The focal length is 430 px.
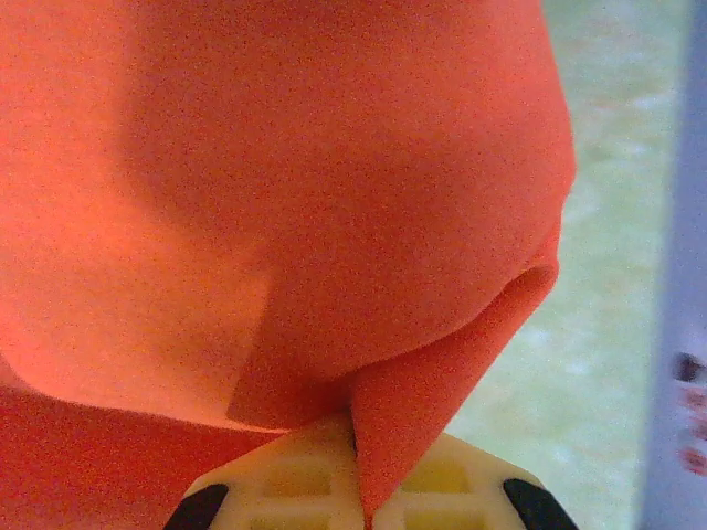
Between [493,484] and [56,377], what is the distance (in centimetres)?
13.1

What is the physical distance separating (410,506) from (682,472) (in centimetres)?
39.7

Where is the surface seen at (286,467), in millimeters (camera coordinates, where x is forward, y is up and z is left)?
(70, -33, 11)

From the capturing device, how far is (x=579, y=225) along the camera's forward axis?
228 millimetres

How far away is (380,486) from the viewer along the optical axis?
6.5 cm

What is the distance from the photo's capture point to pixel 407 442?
0.251 feet

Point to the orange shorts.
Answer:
(276,198)

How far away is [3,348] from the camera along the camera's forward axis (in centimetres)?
12.9

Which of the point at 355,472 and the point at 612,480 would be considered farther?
the point at 612,480

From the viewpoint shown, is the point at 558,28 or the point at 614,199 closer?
the point at 558,28

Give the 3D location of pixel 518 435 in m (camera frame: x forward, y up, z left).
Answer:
(0.241, -0.096, -0.091)

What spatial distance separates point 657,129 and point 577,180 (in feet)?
0.215

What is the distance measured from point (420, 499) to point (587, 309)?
0.717ft

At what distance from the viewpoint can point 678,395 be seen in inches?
13.04

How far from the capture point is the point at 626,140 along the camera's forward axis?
230mm

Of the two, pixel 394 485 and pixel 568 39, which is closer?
pixel 394 485

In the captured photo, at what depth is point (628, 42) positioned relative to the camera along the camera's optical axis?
0.711 feet

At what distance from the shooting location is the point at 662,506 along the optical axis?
35.7 centimetres
